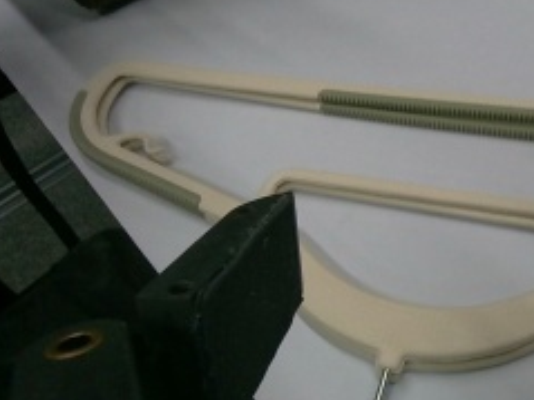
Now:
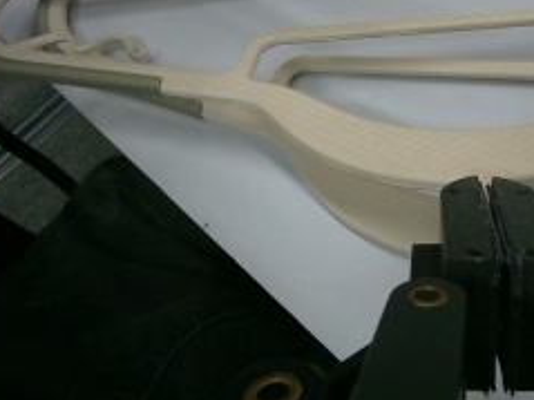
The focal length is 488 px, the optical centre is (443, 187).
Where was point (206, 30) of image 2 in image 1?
[218, 141]
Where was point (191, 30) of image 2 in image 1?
[205, 139]
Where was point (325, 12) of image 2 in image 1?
[317, 140]
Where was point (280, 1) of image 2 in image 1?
[283, 126]
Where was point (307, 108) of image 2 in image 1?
hidden
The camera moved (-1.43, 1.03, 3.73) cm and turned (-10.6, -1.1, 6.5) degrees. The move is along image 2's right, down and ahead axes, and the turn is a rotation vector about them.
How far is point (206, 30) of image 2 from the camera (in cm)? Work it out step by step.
Same point in image 1: (218, 141)
Lens distortion: small
Corrected for the turn = (218, 141) rotated by (10.6, 1.1, -6.5) degrees = (214, 75)
Disparity in y = 75 - 30 = 45 px
Pixels from centre = 75 - 187 = -112 px
Depth = (focal length · move down - pixels from centre · move ahead) / disparity = (488 · 1.03 - (-112) · 3.73) / 45 = (502.64 - (-417.76)) / 45 = 920.4 / 45 = 20.5 cm
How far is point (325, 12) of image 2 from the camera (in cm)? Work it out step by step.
Same point in image 1: (317, 140)
Lens distortion: small
Corrected for the turn = (317, 140) rotated by (10.6, 1.1, -6.5) degrees = (313, 62)
Disparity in y = 62 - 12 = 50 px
Pixels from centre = 62 - 187 = -125 px
Depth = (focal length · move down - pixels from centre · move ahead) / disparity = (488 · 1.03 - (-125) · 3.73) / 50 = (502.64 - (-466.25)) / 50 = 968.89 / 50 = 19.4 cm
